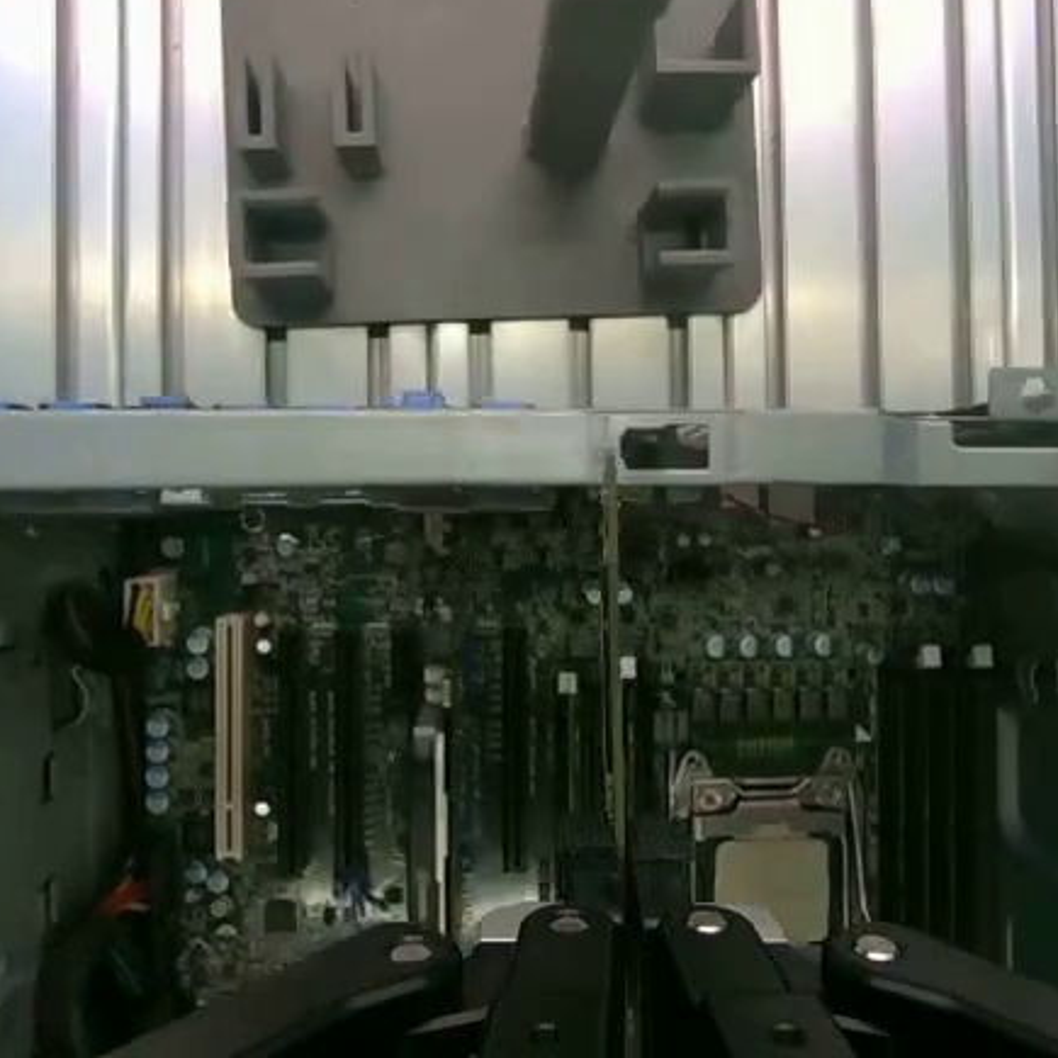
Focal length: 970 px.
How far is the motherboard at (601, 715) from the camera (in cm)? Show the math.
True size ≈ 27.1 cm
Endpoints: (147, 760), (876, 688)
Apparent size = √((876 - 147)² + (760 - 688)²) = 733 px
Depth = focal length · true size / apparent size = 970 · 27.1 / 733 = 35.9 cm
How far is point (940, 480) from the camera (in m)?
0.234
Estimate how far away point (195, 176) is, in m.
0.373
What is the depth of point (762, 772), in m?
0.363
